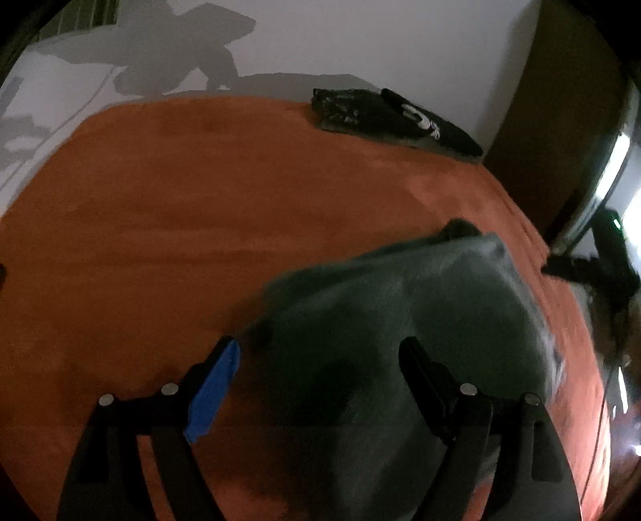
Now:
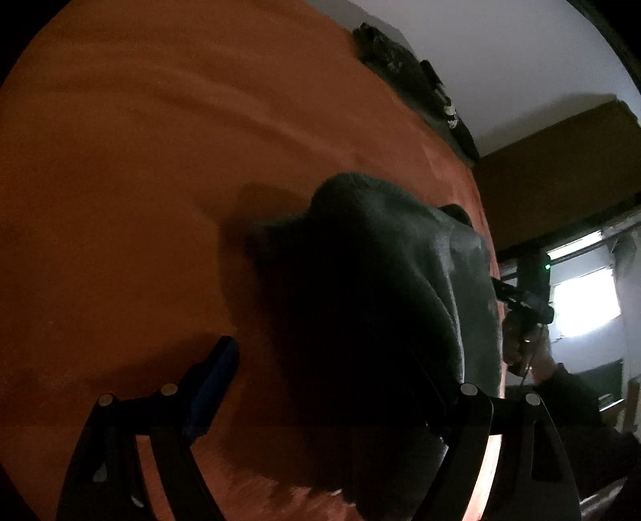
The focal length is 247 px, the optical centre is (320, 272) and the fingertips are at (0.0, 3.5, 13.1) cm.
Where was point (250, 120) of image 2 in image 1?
[226, 249]
